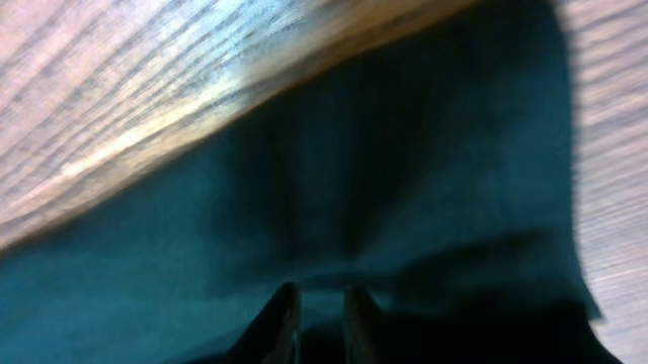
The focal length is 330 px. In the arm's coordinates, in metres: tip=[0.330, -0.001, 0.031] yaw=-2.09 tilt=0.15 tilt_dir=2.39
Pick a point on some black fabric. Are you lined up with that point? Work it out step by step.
Black fabric: at (383, 185)
Going straight down, the gripper lands at: (324, 220)
Gap right in the picture ≈ 0.020 m
Gap up in the picture ≈ 0.017 m
Picture right, in the arm's axes = (cos(yaw), sin(yaw)) = (cos(-2.09), sin(-2.09)) = (-0.496, -0.868)
Picture up, in the arm's axes = (-sin(yaw), cos(yaw)) = (0.868, -0.496)
Move = gap right × picture right + gap up × picture up = 0.020 × (-0.496, -0.868) + 0.017 × (0.868, -0.496) = (0.005, -0.026) m
Goal = tip + move = (0.330, -0.001) + (0.005, -0.026) = (0.335, -0.027) m
Distance to move = √(0.005² + (-0.026)²) = 0.026 m
Lined up (within 0.02 m)? 0.026 ≥ 0.02, so no
